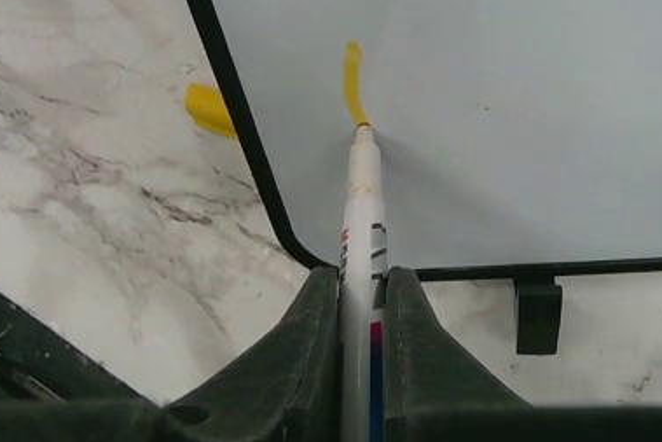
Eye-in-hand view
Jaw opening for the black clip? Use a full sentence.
From the image, the width of the black clip is estimated at 1.3 cm.
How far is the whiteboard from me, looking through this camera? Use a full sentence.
The range from the camera to the whiteboard is 15.3 cm.
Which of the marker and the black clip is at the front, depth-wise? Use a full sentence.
Checking the marker against the black clip, the one with less depth is the marker.
